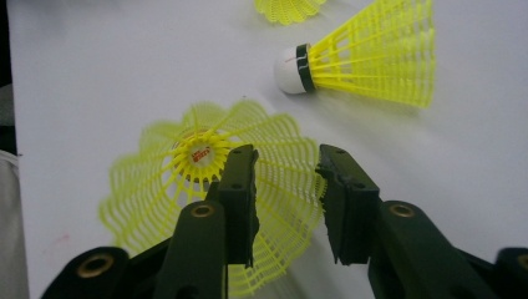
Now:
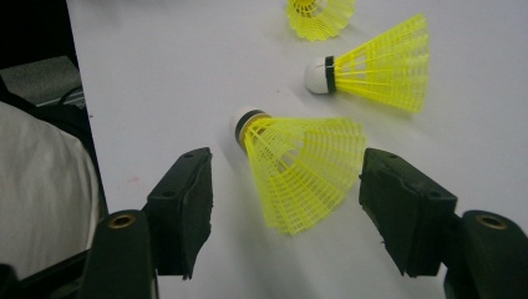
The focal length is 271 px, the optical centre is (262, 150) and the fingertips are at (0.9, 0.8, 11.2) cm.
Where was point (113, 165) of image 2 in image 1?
[41, 218]
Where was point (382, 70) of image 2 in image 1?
[371, 57]
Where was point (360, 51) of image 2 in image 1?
[340, 34]
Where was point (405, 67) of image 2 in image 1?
[401, 51]
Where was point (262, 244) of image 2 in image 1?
out of view
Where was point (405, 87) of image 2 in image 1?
[404, 78]
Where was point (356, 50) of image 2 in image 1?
[336, 33]
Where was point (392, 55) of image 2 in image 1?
[382, 35]
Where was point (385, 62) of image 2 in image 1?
[374, 47]
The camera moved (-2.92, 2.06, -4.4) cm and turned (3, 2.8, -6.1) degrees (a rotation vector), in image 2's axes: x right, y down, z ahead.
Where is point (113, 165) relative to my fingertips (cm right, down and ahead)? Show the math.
Same point in image 1: (41, 218)
Lens distortion: small
With the camera's turn undone = (41, 218) rotated by (-3, -2.8, 6.1) degrees = (8, 210)
Shift in x = 8 - 113 = -105 px
Pixels from centre = 8 - 262 = -254 px
Depth = (focal length · move right - pixels from centre · move ahead) / shift = (271 · (-2.92) - (-254) · (-4.4)) / (-105) = (-791.32 - 1117.6) / (-105) = -1908.92 / (-105) = 18.2 cm
Right of the camera = (x - centre x) · depth / focal length = (113 - 262) · 18.2 / 271 = -10.0 cm
Down from the camera = (y - centre y) · depth / focal length = (165 - 150) · 18.2 / 271 = 1.0 cm
From the fingertips = (right, down, depth) - fingertips = (-10.0, 1.0, 18.2) - (0.9, 0.8, 11.2) = (-10.9, 0.2, 7.0) cm
Between the fingers? no
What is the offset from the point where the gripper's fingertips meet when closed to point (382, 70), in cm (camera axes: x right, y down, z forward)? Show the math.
Same point in image 1: (371, 57)
Lens distortion: small
With the camera's turn undone = (371, 57) rotated by (-3, -2.8, 6.1) degrees = (363, 85)
Shift in x = 363 - 382 = -19 px
Pixels from centre = 363 - 262 = 101 px
Depth = (focal length · move right - pixels from centre · move ahead) / shift = (271 · (-2.92) - 101 · (-4.4)) / (-19) = (-791.32 - (-444.4)) / (-19) = -346.92 / (-19) = 18.3 cm
Right of the camera = (x - centre x) · depth / focal length = (382 - 262) · 18.3 / 271 = 8.1 cm
Down from the camera = (y - centre y) · depth / focal length = (70 - 150) · 18.3 / 271 = -5.4 cm
From the fingertips = (right, down, depth) - fingertips = (8.1, -5.4, 18.3) - (0.9, 0.8, 11.2) = (7.2, -6.2, 7.1) cm
Between the fingers? no
